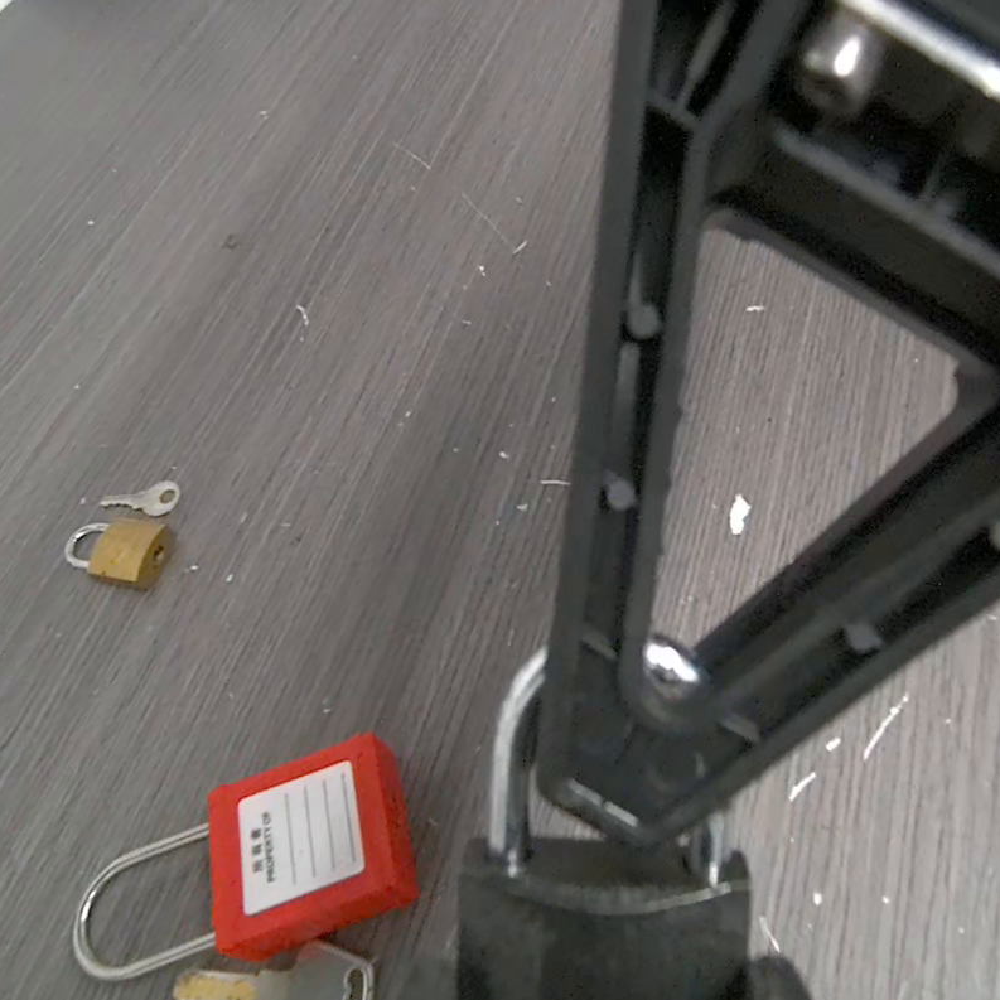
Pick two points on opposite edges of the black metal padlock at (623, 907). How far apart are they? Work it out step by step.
Physical span ~ 3.2 cm
Edge pixels: (460, 898), (749, 915)
Span in pixels = sqrt((749 - 460)**2 + (915 - 898)**2) = 289 px
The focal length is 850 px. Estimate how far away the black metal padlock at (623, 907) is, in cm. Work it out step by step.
Depth = focal length * physical span / span in pixels = 850 * 3.2 / 289 = 9.4 cm
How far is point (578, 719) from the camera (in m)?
0.09
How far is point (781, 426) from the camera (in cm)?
27.8
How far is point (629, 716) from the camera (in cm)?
8.6
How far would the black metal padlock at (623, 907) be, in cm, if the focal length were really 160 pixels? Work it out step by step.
Depth = focal length * physical span / span in pixels = 160 * 3.2 / 289 = 1.8 cm
